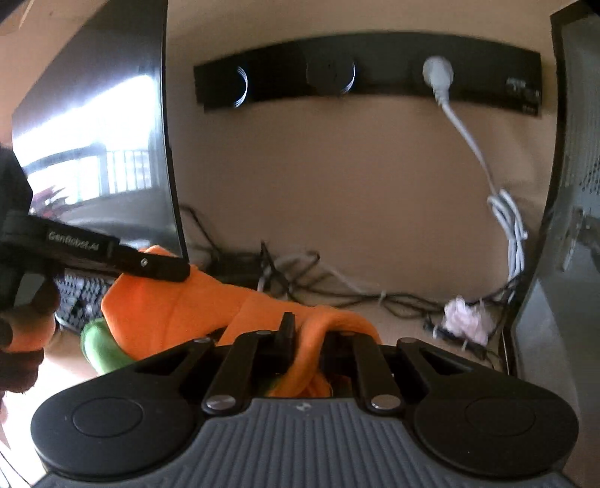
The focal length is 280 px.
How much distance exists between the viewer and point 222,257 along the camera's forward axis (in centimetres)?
51.1

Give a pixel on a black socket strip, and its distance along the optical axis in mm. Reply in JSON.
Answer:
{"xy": [368, 70], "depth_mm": 285}

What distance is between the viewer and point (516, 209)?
27.3 centimetres

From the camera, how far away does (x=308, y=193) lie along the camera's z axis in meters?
0.408

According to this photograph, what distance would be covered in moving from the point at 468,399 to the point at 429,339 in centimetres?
32.9

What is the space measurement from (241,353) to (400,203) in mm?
338

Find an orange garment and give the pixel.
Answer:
(176, 308)

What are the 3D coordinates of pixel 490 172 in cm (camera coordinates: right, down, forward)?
(24.0, -10.7, 29.2)

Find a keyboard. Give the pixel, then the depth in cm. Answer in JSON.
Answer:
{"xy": [80, 296], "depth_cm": 39.6}

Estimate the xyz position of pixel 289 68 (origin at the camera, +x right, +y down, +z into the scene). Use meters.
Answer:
(-0.020, -0.252, 0.318)

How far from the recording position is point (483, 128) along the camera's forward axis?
0.271 m

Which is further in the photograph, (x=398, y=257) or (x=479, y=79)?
(x=398, y=257)

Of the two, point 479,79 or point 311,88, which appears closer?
point 479,79

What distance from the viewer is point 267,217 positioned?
45.4 centimetres

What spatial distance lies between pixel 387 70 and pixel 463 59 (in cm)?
9.9

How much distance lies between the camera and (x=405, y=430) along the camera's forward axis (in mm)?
48

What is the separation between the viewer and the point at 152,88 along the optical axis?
20.9cm

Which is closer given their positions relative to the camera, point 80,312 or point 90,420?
point 90,420

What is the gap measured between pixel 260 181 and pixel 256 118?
10.1 centimetres

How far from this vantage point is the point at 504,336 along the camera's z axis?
0.957ft
